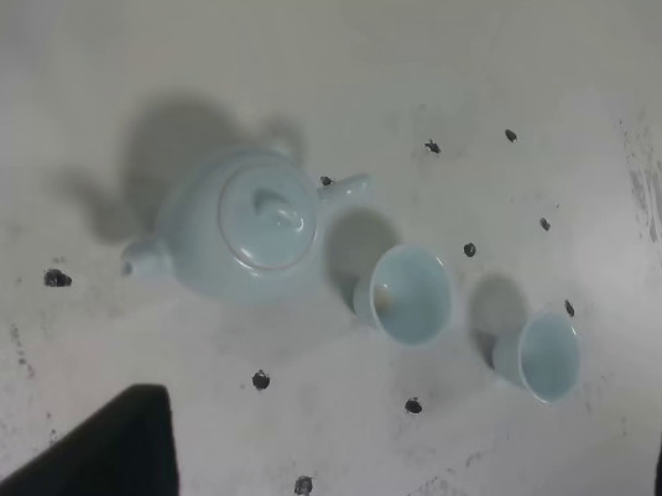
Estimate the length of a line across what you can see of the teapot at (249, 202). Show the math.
Real size ≈ 6.9 cm
Opposite edges: (225, 300), (263, 149)
Apparent size = √((263 - 225)² + (300 - 149)²) = 156 px
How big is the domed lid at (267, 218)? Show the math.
Real size ≈ 4.9 cm
Opposite edges: (267, 158), (267, 269)
Apparent size = 269 - 158 = 111 px
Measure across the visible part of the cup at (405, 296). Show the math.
Real size ≈ 5.2 cm
Opposite edges: (383, 329), (434, 256)
Apparent size = √((434 - 383)² + (329 - 256)²) = 89 px
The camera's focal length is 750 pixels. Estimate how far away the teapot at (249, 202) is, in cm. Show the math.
Distance = focal length × real size / apparent size = 750 × 6.9 / 156 = 33.2 cm
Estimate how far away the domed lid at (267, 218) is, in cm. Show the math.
Distance = focal length × real size / apparent size = 750 × 4.9 / 111 = 33.1 cm
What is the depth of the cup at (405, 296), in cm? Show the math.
Distance = focal length × real size / apparent size = 750 × 5.2 / 89 = 43.8 cm
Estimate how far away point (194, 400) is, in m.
0.370
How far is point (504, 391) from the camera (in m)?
0.497
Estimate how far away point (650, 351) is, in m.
0.599
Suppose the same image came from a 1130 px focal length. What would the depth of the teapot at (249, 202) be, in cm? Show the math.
Distance = focal length × real size / apparent size = 1130 × 6.9 / 156 = 50.0 cm
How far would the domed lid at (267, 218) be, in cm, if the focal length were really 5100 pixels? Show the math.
Distance = focal length × real size / apparent size = 5100 × 4.9 / 111 = 225.1 cm
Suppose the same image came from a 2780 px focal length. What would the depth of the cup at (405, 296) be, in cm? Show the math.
Distance = focal length × real size / apparent size = 2780 × 5.2 / 89 = 162.4 cm
